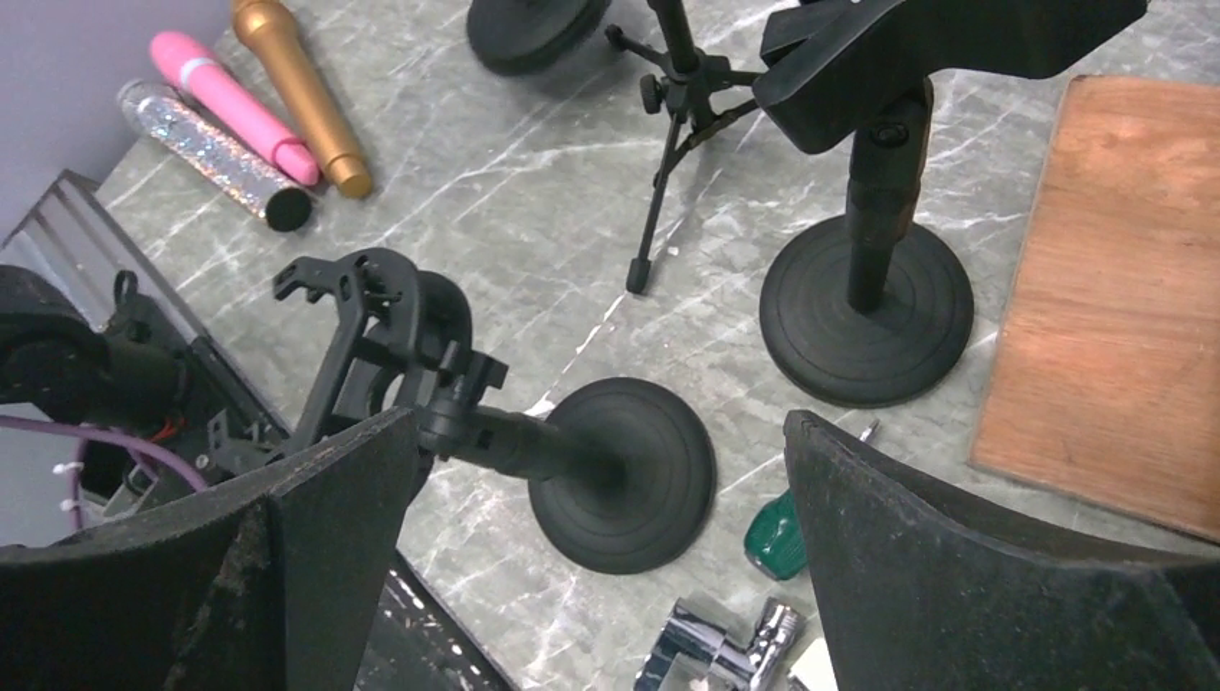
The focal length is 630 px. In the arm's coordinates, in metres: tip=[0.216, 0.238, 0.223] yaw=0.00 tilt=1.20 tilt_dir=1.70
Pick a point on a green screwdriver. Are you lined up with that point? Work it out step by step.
Green screwdriver: pixel (777, 554)
Spot straight below the gripper: (732, 489)
Offset right in the image ≈ 0.025 m
Offset up in the image ≈ -0.033 m
Image right, in the arm's axes = (cos(yaw), sin(yaw)) = (cos(0.00), sin(0.00)) = (1.000, 0.000)
Image up, in the arm's axes = (-sin(yaw), cos(yaw)) = (0.000, 1.000)
Move = offset right · image right + offset up · image up = 0.025 · (1.000, 0.000) + (-0.033) · (0.000, 1.000) = (0.025, -0.033) m
New position = tip + move = (0.216, 0.238) + (0.025, -0.033) = (0.241, 0.205) m
Length of the move = √(0.025² + (-0.033)²) = 0.041 m
Lined up (within 0.02 m)? 0.041 ≥ 0.02, so no
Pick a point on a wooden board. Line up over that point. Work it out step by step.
Wooden board: pixel (1099, 425)
Spot straight below the gripper: (732, 489)
Offset right in the image ≈ 0.174 m
Offset up in the image ≈ 0.025 m
Image right, in the arm's axes = (cos(yaw), sin(yaw)) = (cos(0.00), sin(0.00)) = (1.000, 0.000)
Image up, in the arm's axes = (-sin(yaw), cos(yaw)) = (0.000, 1.000)
Move = offset right · image right + offset up · image up = 0.174 · (1.000, 0.000) + 0.025 · (0.000, 1.000) = (0.174, 0.025) m
New position = tip + move = (0.216, 0.238) + (0.174, 0.025) = (0.390, 0.263) m
Length of the move = √(0.174² + 0.025²) = 0.176 m
Lined up to begin with (within 0.02 m)? 0.176 ≥ 0.02, so no
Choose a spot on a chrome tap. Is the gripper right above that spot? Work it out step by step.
Chrome tap: pixel (692, 641)
Spot straight below the gripper: (732, 489)
Offset right in the image ≈ -0.019 m
Offset up in the image ≈ -0.074 m
Image right, in the arm's axes = (cos(yaw), sin(yaw)) = (cos(0.00), sin(0.00)) = (1.000, 0.000)
Image up, in the arm's axes = (-sin(yaw), cos(yaw)) = (0.000, 1.000)
Move = offset right · image right + offset up · image up = -0.019 · (1.000, 0.000) + (-0.074) · (0.000, 1.000) = (-0.019, -0.074) m
New position = tip + move = (0.216, 0.238) + (-0.019, -0.074) = (0.197, 0.164) m
Length of the move = √((-0.019)² + (-0.074)²) = 0.076 m
Lined up (within 0.02 m)? 0.076 ≥ 0.02, so no
